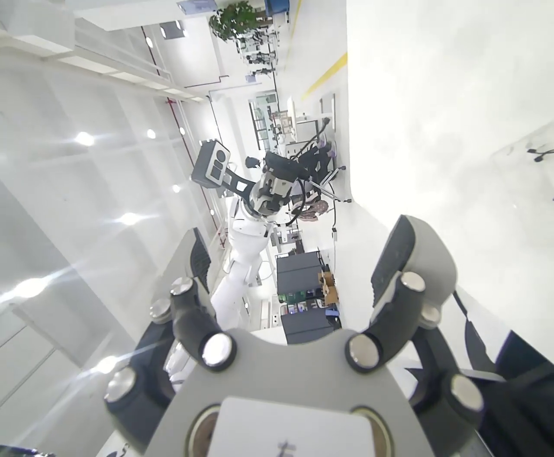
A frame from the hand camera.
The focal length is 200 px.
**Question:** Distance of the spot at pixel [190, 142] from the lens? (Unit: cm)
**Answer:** Around 697.0 centimeters

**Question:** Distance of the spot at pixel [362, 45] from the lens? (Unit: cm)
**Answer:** Around 46.3 centimeters

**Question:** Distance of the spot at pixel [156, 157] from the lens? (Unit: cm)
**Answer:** Around 563.0 centimeters

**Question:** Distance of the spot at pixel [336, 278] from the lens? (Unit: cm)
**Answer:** Around 458.1 centimeters

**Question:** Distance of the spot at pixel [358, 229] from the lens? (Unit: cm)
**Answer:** Around 260.7 centimeters

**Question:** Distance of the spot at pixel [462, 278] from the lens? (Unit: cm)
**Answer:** Around 29.7 centimeters

